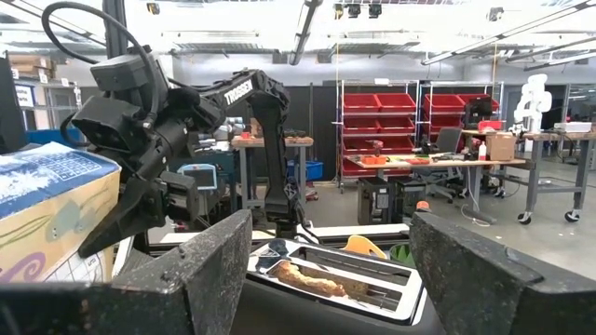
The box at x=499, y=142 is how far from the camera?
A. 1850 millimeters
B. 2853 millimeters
B
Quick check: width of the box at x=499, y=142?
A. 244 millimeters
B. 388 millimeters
A
